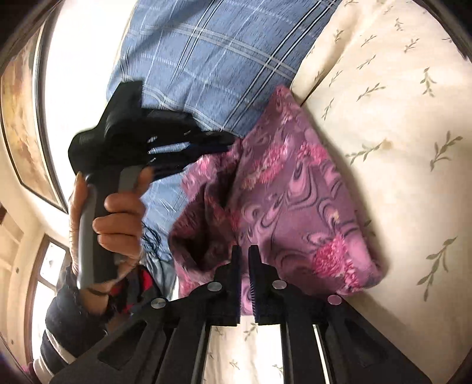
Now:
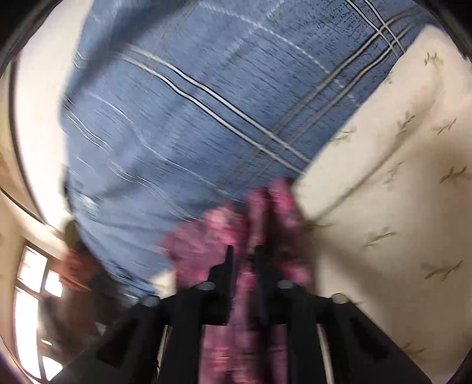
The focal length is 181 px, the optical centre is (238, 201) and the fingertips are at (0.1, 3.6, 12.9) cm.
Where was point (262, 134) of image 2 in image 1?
[265, 57]
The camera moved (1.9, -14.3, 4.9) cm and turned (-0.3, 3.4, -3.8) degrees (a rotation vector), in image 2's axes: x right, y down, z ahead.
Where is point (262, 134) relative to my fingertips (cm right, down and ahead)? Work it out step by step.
Same point in image 1: (265, 57)
Lens distortion: too large to triangulate
Depth ≈ 14.5 cm
Right of the camera ≈ 2.1 cm
Down from the camera ≈ -5.7 cm
From the fingertips = (right, down, depth) - fingertips = (2.1, -5.7, 14.5) - (0.1, 3.6, 12.9) = (2.0, -9.3, 1.6) cm
Between the fingers? no
